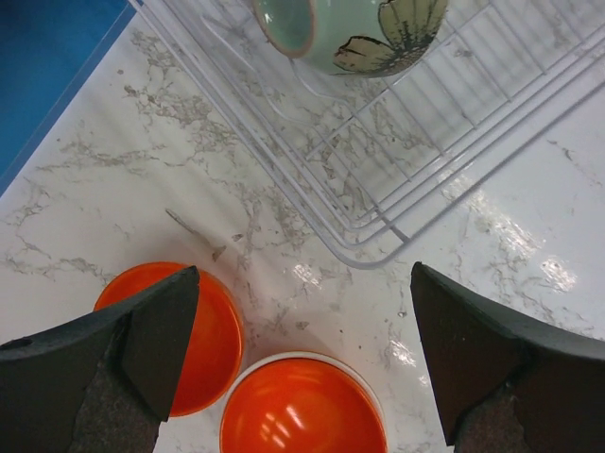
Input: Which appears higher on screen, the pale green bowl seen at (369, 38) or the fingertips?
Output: the pale green bowl seen at (369, 38)
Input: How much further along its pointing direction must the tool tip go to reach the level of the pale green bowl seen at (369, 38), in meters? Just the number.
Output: 0.115
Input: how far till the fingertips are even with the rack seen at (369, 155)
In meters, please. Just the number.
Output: 0.150
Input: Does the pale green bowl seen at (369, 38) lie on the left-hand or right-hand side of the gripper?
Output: right
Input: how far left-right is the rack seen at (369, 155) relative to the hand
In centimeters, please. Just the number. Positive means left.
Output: -5.0
